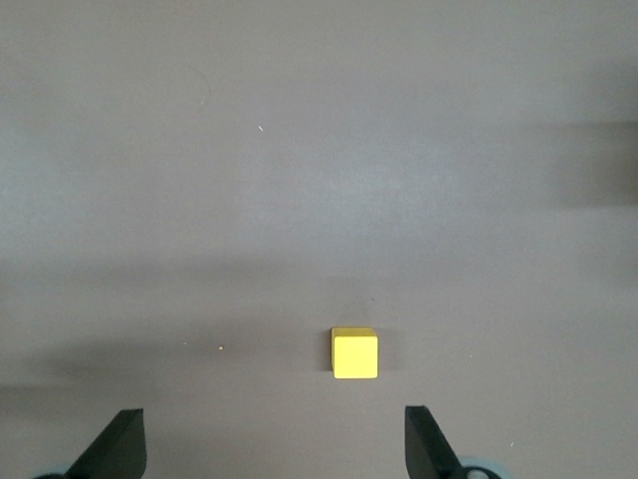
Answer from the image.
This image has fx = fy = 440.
Question: how far away is the spot at pixel (134, 189) from the block at (356, 353)
a) 50 cm
b) 33 cm
Answer: b

Question: Give me the depth of the block at (356, 353).
a) 11 cm
b) 108 cm
c) 50 cm
d) 24 cm
Answer: c

Question: Where along the depth axis is the spot at pixel (118, 309), counting from the camera?
a) 30 cm
b) 55 cm
c) 16 cm
Answer: b

Question: The spot at pixel (328, 130) — depth?
a) 14 cm
b) 7 cm
c) 28 cm
d) 54 cm
Answer: d

Question: Less than 100 cm between the lens and the spot at pixel (132, 161)?
a) Yes
b) No
Answer: a

Question: How far would I have to move to get from the spot at pixel (599, 119) to the spot at pixel (118, 309) in a straight line?
a) 23 cm
b) 13 cm
c) 38 cm
d) 64 cm
Answer: d

